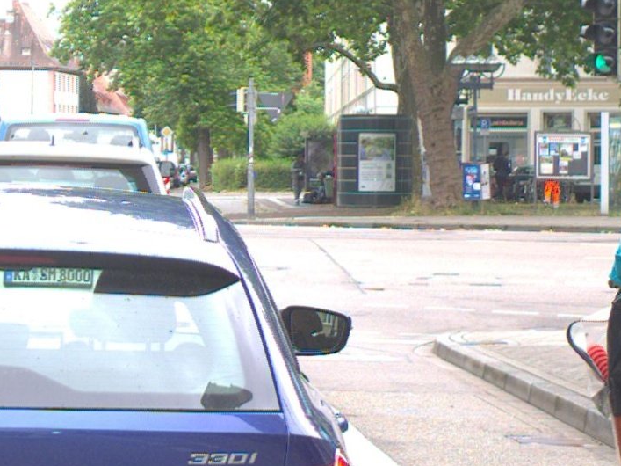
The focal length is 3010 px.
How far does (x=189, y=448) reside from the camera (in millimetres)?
5801

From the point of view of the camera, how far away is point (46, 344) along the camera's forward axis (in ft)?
21.2

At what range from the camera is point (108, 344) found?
6.59 m

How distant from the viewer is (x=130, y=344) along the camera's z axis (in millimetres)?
6555
